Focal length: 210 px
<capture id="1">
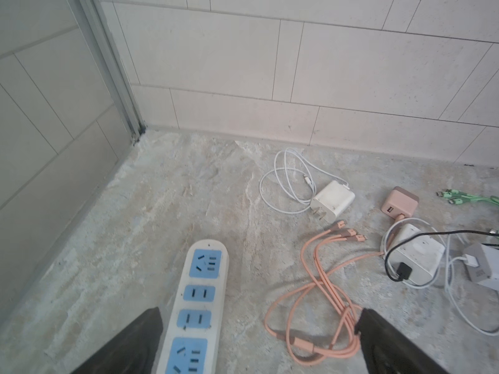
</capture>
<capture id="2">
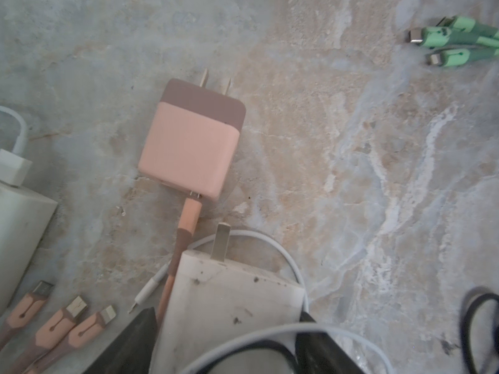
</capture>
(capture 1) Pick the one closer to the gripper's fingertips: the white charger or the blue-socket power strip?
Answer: blue-socket power strip
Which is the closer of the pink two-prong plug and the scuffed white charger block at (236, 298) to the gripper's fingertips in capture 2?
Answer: scuffed white charger block
